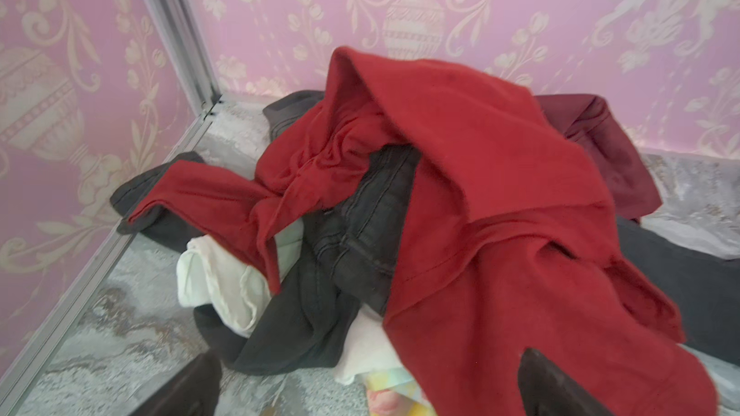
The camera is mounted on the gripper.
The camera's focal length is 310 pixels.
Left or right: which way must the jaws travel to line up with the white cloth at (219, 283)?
Left.
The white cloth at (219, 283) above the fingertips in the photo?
Yes.
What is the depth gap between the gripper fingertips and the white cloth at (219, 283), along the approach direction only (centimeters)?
11.9 cm.
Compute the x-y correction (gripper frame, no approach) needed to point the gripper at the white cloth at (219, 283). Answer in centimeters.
11.2 cm left, 7.5 cm down.
